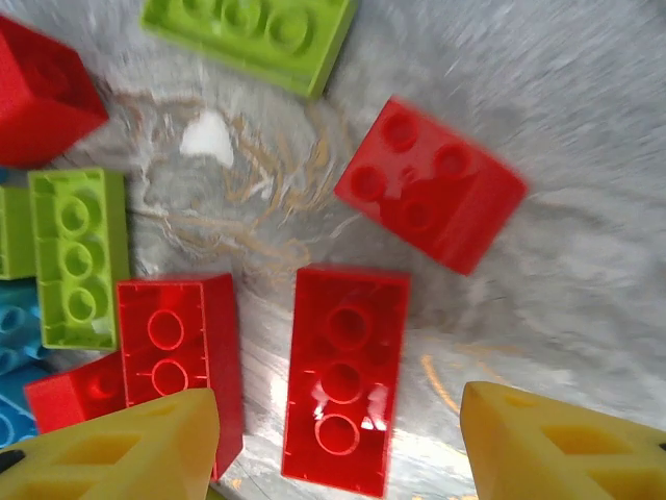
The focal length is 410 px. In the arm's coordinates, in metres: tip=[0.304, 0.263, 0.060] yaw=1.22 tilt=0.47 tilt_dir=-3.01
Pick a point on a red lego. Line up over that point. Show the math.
Red lego: pixel (417, 177)
Spot straight below the gripper: (358, 368)
Gap right in the picture ≈ 0.017 m
Gap up in the picture ≈ 0.054 m
Picture right, in the arm's axes = (cos(yaw), sin(yaw)) = (cos(1.22), sin(1.22)) = (0.344, 0.939)
Picture up, in the arm's axes = (-sin(yaw), cos(yaw)) = (-0.939, 0.344)
Move = gap right * picture right + gap up * picture up = 0.017 * (0.344, 0.939) + 0.054 * (-0.939, 0.344) = (-0.045, 0.035) m
New position = tip + move = (0.304, 0.263) + (-0.045, 0.035) = (0.259, 0.298) m
Length of the move = sqrt((-0.045)^2 + 0.035^2) = 0.057 m
Already lined up (within 0.02 m)? 0.057 >= 0.02, so no
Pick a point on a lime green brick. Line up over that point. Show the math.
Lime green brick: pixel (17, 245)
Spot straight below the gripper: (358, 368)
Gap right in the picture ≈ -0.119 m
Gap up in the picture ≈ 0.038 m
Picture right, in the arm's axes = (cos(yaw), sin(yaw)) = (cos(1.22), sin(1.22)) = (0.344, 0.939)
Picture up, in the arm's axes = (-sin(yaw), cos(yaw)) = (-0.939, 0.344)
Move = gap right * picture right + gap up * picture up = -0.119 * (0.344, 0.939) + 0.038 * (-0.939, 0.344) = (-0.077, -0.099) m
New position = tip + move = (0.304, 0.263) + (-0.077, -0.099) = (0.227, 0.164) m
Length of the move = sqrt((-0.077)^2 + (-0.099)^2) = 0.125 m
Already lined up (within 0.02 m)? 0.125 >= 0.02, so no
